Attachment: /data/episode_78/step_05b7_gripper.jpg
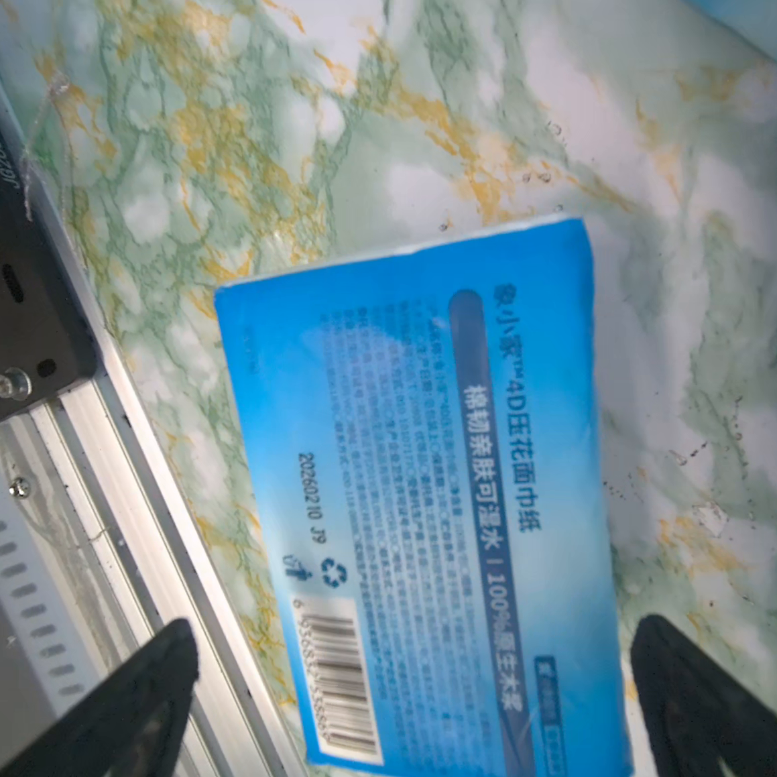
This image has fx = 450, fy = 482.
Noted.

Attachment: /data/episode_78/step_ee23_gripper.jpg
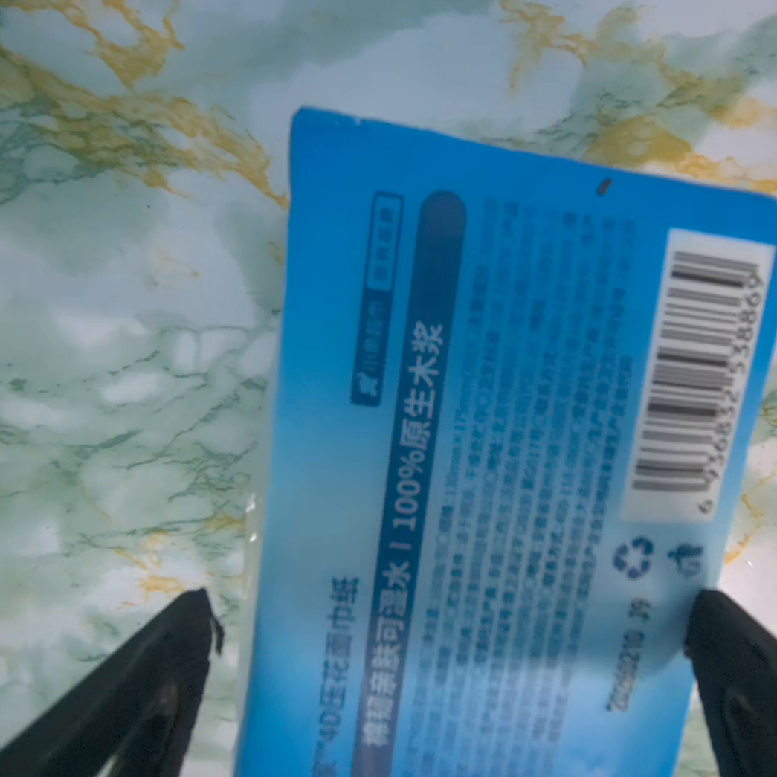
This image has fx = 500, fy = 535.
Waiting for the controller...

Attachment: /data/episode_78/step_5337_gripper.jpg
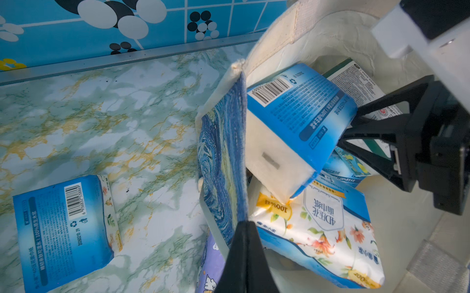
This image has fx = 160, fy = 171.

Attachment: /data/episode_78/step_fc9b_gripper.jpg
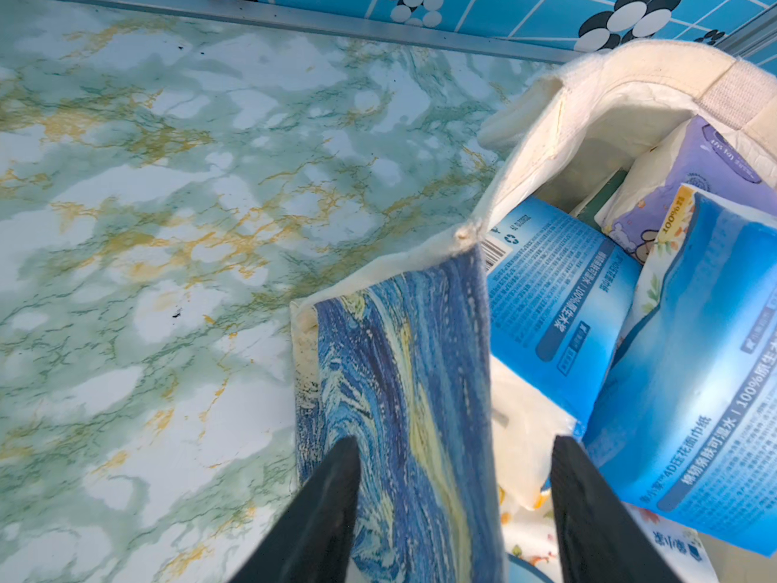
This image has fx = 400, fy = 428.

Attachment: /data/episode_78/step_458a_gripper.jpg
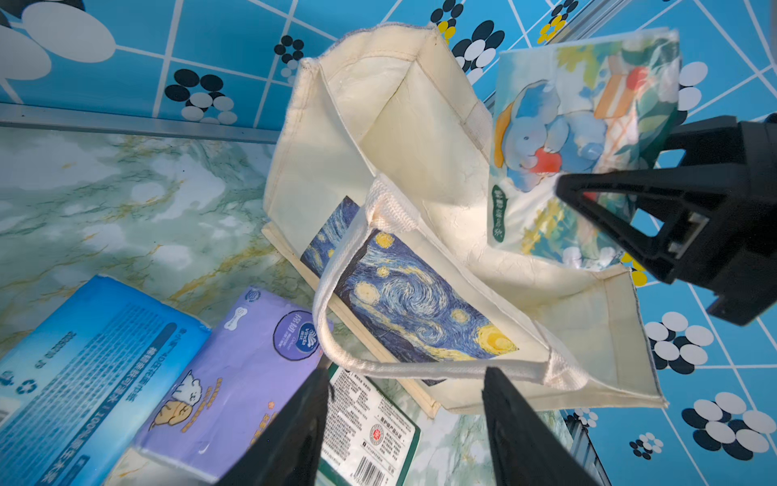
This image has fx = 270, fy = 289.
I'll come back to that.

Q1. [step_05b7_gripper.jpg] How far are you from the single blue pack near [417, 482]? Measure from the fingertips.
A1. 3.4 cm.

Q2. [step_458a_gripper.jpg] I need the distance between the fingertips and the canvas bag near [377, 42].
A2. 22.5 cm.

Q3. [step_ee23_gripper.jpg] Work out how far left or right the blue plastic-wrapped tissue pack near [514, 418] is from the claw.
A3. 1.2 cm to the right.

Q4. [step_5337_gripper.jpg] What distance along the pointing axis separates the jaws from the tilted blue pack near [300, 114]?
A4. 8.1 cm.

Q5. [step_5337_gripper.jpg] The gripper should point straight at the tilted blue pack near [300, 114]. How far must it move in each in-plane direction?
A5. 5.2 cm to the right and 3.8 cm up.

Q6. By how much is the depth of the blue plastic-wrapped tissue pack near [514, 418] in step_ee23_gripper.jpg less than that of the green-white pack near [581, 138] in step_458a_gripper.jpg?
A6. 8.7 cm.

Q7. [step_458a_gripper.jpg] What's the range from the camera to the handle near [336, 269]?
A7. 19.0 cm.

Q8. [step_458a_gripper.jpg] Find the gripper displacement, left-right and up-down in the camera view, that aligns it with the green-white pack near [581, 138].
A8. 11.0 cm to the right and 5.9 cm up.

